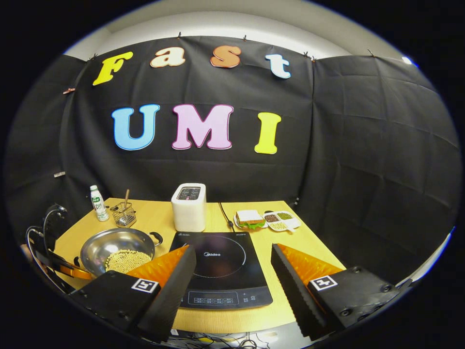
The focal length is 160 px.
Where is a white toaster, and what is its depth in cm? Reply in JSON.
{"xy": [189, 201], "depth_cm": 56.8}
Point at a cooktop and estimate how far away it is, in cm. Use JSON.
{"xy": [227, 286], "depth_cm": 30.2}
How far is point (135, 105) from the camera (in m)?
0.738
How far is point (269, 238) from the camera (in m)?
0.572
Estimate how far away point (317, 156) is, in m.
1.047
